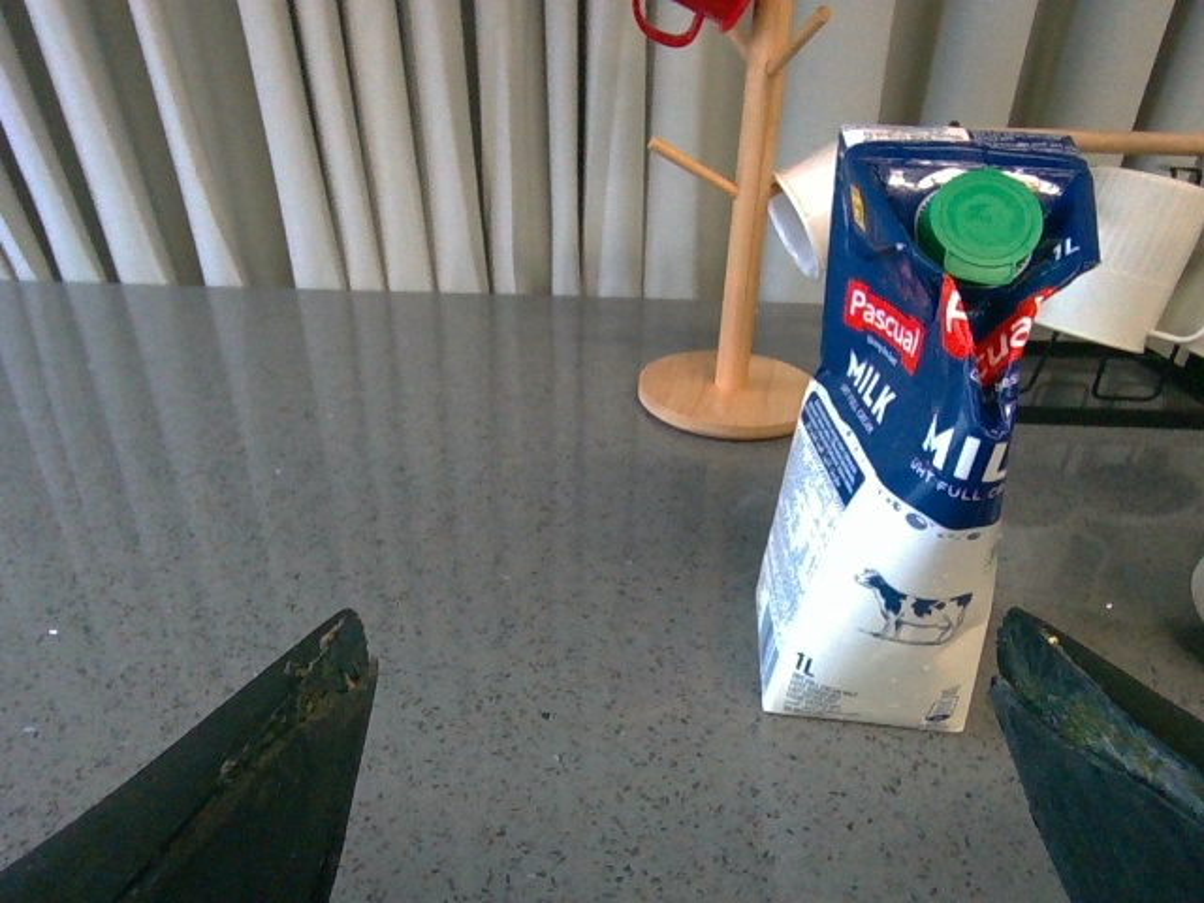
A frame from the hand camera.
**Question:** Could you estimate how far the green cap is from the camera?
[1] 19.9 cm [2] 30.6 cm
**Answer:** 1

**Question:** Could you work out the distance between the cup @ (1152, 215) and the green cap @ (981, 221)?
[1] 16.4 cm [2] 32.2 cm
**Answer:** 2

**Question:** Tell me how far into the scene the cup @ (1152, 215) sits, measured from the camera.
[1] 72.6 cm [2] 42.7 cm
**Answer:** 2

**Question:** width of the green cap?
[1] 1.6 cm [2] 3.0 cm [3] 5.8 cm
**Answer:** 2

